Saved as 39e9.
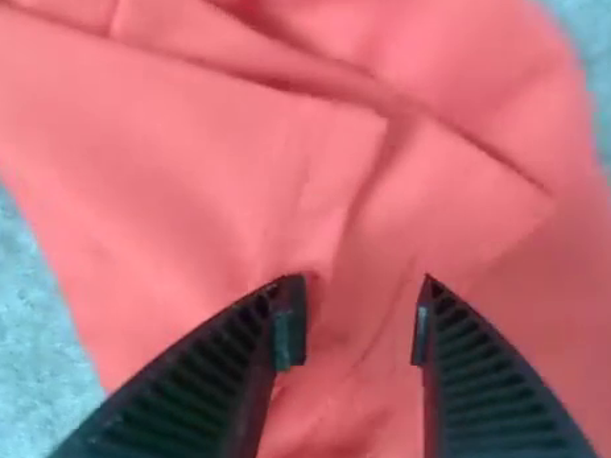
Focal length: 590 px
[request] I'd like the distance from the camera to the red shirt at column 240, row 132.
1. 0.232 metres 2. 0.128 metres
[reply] 2.
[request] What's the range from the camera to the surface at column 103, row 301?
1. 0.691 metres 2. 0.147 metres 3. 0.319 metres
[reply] 2.
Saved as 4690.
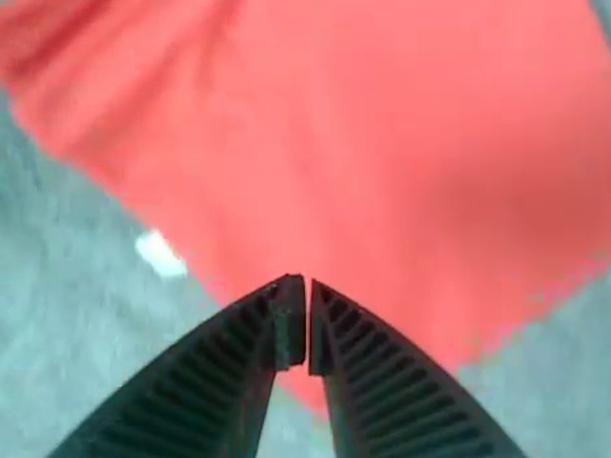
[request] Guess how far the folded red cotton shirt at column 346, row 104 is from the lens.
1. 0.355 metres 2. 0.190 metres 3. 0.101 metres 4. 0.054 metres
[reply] 2.
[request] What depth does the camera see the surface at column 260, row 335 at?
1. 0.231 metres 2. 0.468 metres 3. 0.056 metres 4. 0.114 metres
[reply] 4.
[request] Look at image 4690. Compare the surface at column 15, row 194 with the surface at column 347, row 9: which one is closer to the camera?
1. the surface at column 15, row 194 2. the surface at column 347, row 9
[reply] 2.
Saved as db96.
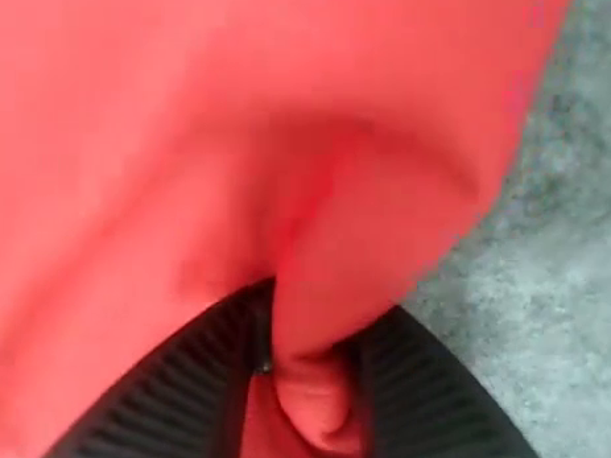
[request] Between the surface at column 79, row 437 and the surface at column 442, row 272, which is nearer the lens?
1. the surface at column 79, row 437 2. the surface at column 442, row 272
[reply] 1.
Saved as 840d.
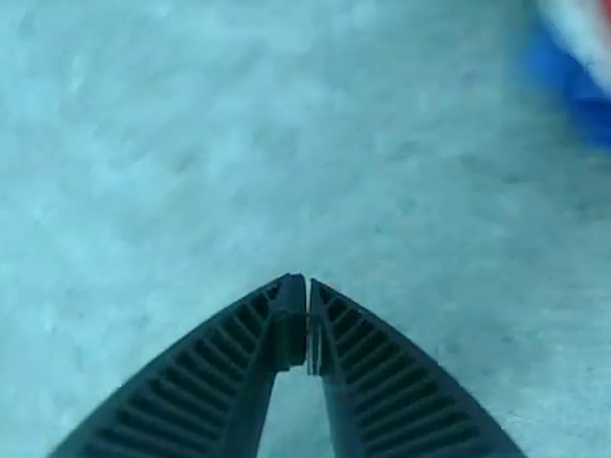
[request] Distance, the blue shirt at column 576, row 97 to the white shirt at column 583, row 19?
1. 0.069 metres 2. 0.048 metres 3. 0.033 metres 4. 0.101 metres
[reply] 3.
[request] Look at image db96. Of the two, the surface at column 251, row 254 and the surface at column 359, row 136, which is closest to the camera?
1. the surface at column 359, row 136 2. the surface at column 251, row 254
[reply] 1.
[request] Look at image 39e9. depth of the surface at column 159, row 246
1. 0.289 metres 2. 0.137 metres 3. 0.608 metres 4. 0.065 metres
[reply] 2.
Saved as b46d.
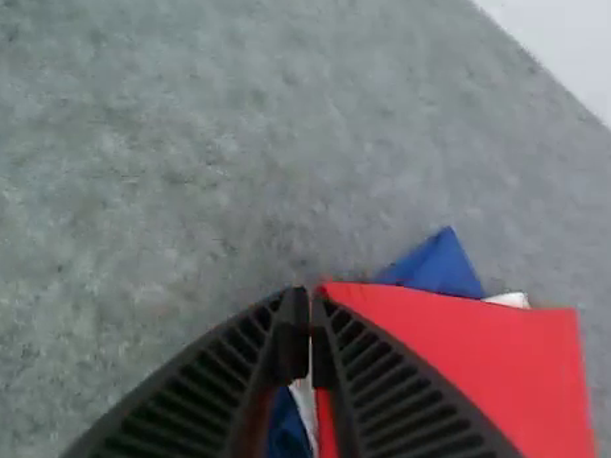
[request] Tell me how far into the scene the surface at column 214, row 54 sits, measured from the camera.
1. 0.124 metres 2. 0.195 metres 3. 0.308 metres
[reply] 3.
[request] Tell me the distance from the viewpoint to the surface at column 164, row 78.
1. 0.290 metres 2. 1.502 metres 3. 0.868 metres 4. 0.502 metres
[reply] 1.
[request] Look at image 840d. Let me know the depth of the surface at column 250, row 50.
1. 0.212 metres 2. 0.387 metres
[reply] 1.
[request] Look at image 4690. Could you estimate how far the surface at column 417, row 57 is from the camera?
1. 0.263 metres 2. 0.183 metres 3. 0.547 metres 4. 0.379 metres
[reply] 2.
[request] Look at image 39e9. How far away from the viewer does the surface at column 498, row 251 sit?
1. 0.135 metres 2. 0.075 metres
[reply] 1.
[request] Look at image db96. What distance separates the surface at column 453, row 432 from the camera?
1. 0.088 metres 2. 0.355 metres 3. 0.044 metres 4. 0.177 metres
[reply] 1.
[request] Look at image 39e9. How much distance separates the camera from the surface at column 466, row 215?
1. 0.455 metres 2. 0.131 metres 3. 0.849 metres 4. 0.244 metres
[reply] 2.
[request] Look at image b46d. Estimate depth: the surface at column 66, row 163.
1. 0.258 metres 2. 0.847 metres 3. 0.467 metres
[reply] 1.
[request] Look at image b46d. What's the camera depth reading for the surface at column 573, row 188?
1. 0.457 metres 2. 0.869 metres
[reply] 1.
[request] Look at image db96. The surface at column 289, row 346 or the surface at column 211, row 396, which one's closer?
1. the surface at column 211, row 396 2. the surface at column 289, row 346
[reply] 1.
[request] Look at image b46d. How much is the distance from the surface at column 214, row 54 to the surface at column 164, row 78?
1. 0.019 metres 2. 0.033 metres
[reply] 2.
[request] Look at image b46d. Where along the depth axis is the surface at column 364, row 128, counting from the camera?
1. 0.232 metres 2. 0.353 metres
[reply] 2.
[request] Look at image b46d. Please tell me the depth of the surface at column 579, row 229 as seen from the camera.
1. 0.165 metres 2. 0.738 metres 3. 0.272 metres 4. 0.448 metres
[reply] 4.
